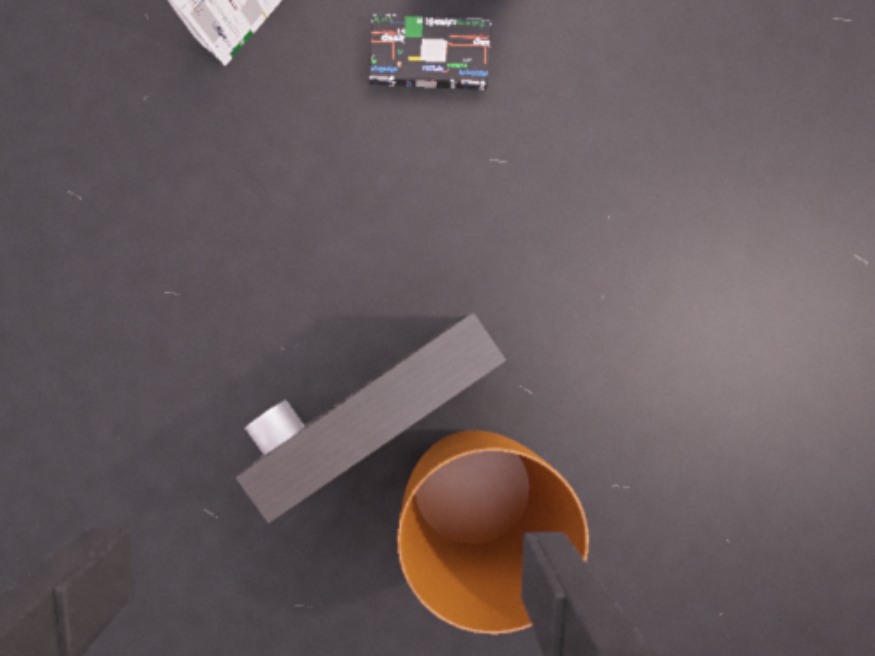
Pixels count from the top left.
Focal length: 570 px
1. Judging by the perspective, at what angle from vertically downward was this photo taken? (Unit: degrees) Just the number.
3
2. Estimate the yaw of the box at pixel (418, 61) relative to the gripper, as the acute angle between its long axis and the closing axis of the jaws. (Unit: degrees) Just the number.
3
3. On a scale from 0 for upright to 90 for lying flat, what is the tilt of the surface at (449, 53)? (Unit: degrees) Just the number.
90
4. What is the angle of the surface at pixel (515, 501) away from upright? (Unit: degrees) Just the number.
89
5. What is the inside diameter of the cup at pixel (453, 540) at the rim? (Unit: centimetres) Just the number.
8.7
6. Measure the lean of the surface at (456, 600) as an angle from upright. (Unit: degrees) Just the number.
2
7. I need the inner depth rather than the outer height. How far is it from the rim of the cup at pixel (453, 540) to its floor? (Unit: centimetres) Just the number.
9.4
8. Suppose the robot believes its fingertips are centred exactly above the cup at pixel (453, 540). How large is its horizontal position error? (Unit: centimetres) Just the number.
7.1
